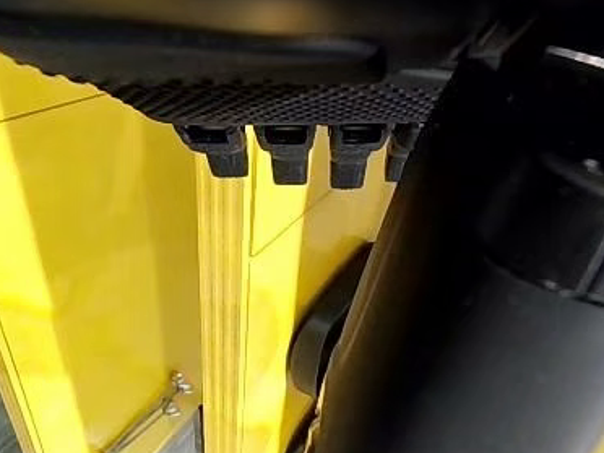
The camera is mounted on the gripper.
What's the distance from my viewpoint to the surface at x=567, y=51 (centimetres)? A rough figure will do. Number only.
5
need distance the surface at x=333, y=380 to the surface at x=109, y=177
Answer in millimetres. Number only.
743
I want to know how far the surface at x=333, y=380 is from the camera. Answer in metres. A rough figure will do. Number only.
0.08
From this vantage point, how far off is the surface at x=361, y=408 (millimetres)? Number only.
71
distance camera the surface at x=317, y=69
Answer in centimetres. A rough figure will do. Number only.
6
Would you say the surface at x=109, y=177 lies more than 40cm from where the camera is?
Yep
